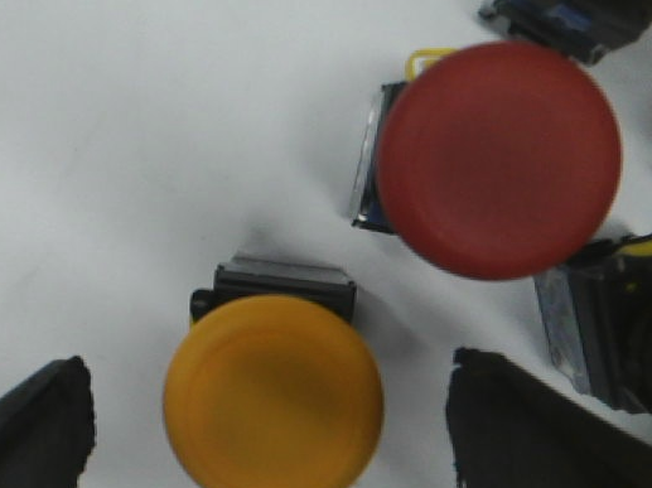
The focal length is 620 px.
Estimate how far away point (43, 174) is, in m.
0.178
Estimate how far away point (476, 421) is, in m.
0.111
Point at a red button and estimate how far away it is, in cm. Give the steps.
Pixel: (500, 146)
Endpoints: (377, 160), (621, 160)
Size in the image = 621 - 377 = 244 px
Real size ≈ 3.8 cm
Depth = focal length × real size / size in the image = 620 × 3.8 / 244 = 9.7 cm
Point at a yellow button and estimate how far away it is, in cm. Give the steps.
Pixel: (275, 396)
Endpoints: (164, 405), (382, 405)
Size in the image = 382 - 164 = 218 px
Real size ≈ 3.8 cm
Depth = focal length × real size / size in the image = 620 × 3.8 / 218 = 10.8 cm
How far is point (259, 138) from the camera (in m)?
0.174
